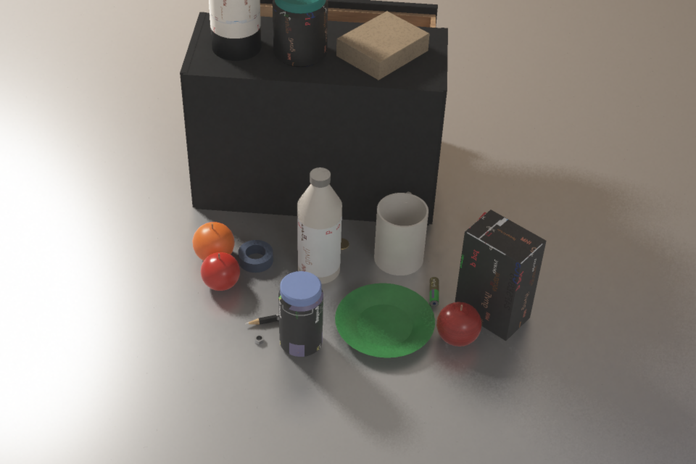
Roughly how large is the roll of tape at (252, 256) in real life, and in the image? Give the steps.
True size ≈ 5.3 cm
Opposite edges: (238, 256), (272, 256)
Size in pixels = 272 − 238 = 34 px
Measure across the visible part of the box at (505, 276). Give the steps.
True size ≈ 11.4 cm
Opposite edges: (459, 266), (536, 283)
Size in pixels = √((536 − 459)² + (283 − 266)²) = 79 px
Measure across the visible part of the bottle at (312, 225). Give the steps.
True size ≈ 6.5 cm
Opposite edges: (297, 225), (341, 226)
Size in pixels = √((341 − 297)² + (226 − 225)²) = 44 px
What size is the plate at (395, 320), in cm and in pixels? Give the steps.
True size ≈ 14.8 cm
Opposite edges: (335, 320), (434, 320)
Size in pixels = 434 − 335 = 99 px
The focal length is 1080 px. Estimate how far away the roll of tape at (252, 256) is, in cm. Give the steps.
Depth = focal length × true size ÷ size in pixels = 1080 × 5.3 ÷ 34 = 168.4 cm
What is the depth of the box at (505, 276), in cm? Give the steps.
Depth = focal length × true size ÷ size in pixels = 1080 × 11.4 ÷ 79 = 155.8 cm
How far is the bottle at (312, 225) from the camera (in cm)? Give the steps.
Depth = focal length × true size ÷ size in pixels = 1080 × 6.5 ÷ 44 = 159.5 cm
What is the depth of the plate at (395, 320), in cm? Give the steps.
Depth = focal length × true size ÷ size in pixels = 1080 × 14.8 ÷ 99 = 161.5 cm
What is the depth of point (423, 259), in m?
1.717
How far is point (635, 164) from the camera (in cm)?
191.7
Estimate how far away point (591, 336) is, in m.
1.619
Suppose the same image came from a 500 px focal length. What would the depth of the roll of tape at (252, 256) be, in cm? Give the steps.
Depth = focal length × true size ÷ size in pixels = 500 × 5.3 ÷ 34 = 77.9 cm
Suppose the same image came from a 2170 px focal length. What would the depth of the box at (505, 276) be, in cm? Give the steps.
Depth = focal length × true size ÷ size in pixels = 2170 × 11.4 ÷ 79 = 313.1 cm
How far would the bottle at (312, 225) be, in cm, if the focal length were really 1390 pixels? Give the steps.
Depth = focal length × true size ÷ size in pixels = 1390 × 6.5 ÷ 44 = 205.3 cm
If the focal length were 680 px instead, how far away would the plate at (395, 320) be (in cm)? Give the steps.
Depth = focal length × true size ÷ size in pixels = 680 × 14.8 ÷ 99 = 101.7 cm
